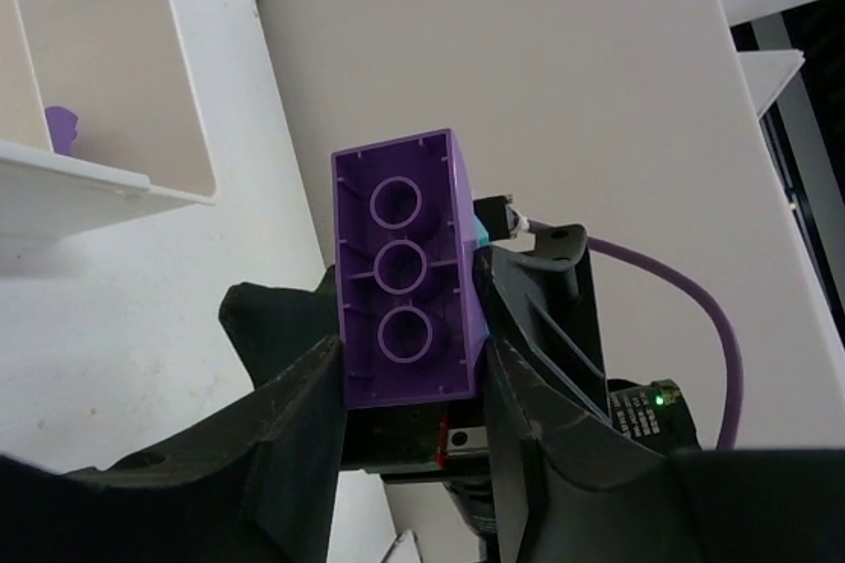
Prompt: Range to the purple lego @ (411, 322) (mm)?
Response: 143 mm.

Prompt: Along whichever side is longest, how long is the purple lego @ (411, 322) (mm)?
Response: 63 mm.

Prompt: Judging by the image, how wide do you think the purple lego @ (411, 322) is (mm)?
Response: 32 mm.

